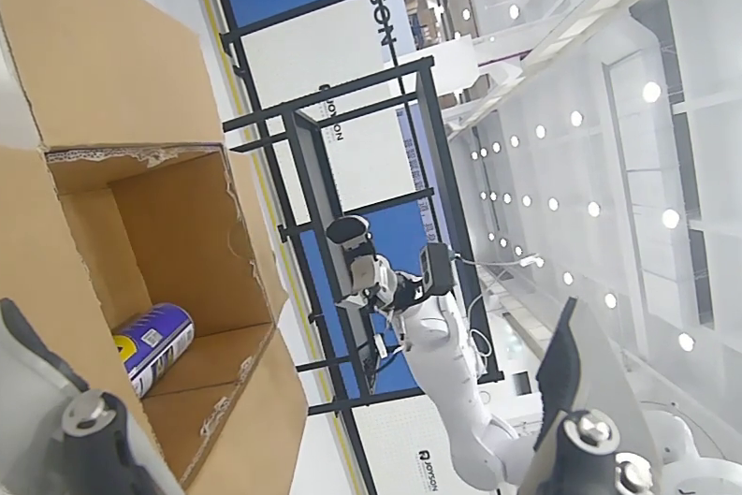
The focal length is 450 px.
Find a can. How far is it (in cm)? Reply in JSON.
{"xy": [152, 339], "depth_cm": 46.3}
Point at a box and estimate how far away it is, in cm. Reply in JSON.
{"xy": [132, 209], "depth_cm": 54.7}
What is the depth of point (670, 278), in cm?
467.3
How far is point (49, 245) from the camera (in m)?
0.220
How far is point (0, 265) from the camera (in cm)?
17.4
